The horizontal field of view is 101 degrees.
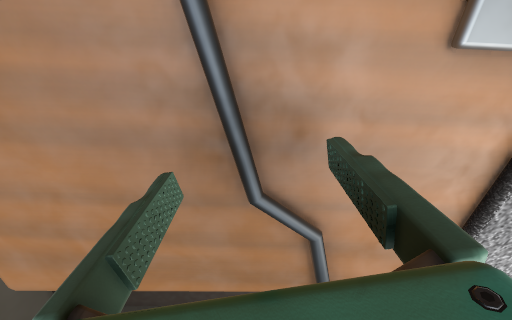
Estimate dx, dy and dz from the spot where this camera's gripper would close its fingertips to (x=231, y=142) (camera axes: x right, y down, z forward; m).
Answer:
(-0.015, -0.020, 0.012)

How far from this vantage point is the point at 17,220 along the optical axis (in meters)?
0.20

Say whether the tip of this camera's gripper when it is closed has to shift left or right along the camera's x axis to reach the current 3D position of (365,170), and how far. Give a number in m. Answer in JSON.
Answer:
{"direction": "right", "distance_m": 0.053}

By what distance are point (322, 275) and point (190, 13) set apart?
0.26 metres

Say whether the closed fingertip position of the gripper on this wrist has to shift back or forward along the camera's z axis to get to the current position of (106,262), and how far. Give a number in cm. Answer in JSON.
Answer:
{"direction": "back", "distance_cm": 6.2}

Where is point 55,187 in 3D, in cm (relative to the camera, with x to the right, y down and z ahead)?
(-17.9, 2.4, 18.9)

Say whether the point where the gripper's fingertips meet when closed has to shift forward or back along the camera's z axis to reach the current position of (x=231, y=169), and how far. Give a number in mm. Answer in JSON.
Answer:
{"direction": "forward", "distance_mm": 38}

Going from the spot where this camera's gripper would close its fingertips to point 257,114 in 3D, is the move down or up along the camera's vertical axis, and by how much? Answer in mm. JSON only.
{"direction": "up", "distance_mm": 42}

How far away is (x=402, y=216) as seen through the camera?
72mm

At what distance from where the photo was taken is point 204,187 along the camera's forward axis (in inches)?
7.56

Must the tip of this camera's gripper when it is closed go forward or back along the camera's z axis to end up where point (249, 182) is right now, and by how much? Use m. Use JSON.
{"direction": "forward", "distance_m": 0.026}

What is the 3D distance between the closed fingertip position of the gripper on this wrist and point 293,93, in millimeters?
65

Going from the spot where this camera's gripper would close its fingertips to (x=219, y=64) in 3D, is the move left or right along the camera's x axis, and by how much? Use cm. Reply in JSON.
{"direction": "left", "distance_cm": 1.9}

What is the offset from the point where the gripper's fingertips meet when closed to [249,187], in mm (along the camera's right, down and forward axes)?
(-2, 16, 29)

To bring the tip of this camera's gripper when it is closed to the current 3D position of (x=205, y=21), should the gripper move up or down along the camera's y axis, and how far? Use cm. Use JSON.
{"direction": "up", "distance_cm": 8.7}

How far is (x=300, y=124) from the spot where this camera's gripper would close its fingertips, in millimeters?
56

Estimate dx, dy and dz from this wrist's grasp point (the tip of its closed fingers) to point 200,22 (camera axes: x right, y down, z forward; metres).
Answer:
(-0.029, -0.086, -0.023)

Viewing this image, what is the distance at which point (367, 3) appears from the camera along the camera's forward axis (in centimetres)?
13.3
